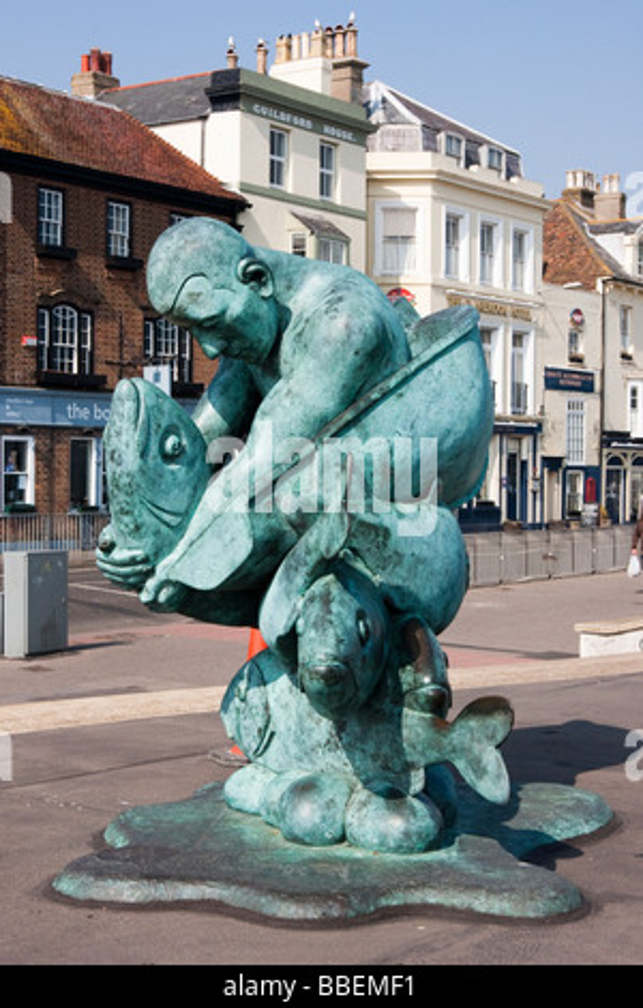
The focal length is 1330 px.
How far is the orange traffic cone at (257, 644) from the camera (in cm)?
752.5
